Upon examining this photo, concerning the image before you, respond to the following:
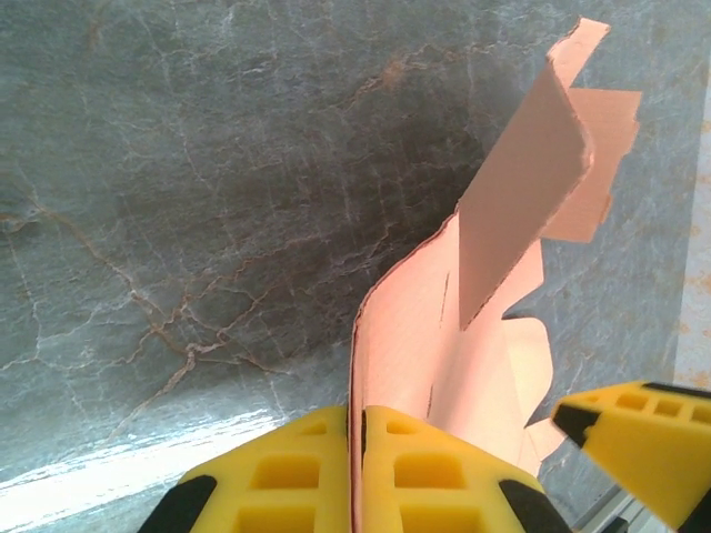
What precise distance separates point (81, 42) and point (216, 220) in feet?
0.21

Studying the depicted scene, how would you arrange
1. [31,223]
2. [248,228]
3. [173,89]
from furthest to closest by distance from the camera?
[248,228]
[173,89]
[31,223]

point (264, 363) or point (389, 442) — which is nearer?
point (389, 442)

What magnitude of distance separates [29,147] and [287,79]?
91 mm

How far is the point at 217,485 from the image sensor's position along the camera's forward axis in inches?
2.38

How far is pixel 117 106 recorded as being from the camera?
0.13 m

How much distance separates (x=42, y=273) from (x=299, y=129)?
0.10 meters

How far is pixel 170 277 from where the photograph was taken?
0.492 feet

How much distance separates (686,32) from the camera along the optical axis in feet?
1.54

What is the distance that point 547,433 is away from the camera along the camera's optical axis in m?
0.35

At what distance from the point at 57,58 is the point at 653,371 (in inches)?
25.41

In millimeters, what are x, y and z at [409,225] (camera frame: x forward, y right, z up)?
(224, 30, 21)

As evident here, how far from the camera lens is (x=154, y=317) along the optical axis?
0.15 metres

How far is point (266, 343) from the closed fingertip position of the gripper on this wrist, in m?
0.09

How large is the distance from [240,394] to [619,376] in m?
0.43

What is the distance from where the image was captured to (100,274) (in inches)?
5.35

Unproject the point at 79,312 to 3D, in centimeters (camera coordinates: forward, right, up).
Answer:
(13.3, -8.3, -1.4)

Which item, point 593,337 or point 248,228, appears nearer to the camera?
point 248,228

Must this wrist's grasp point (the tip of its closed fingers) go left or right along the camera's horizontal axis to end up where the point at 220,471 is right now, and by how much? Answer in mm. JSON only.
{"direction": "left", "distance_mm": 20}

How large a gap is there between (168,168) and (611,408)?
195 millimetres

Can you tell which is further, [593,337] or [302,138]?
[593,337]

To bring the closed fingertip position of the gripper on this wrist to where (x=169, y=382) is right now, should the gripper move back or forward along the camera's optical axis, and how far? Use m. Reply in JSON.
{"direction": "forward", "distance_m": 0.060}

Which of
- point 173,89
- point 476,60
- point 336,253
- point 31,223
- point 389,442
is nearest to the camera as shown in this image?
point 389,442

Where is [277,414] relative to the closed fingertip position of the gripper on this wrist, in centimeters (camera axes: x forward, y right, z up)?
(9.1, -3.2, -2.8)

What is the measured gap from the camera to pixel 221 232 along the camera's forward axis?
6.31 inches

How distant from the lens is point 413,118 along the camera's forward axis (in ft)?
0.71

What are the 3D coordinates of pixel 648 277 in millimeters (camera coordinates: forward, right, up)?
(482, 332, -11)
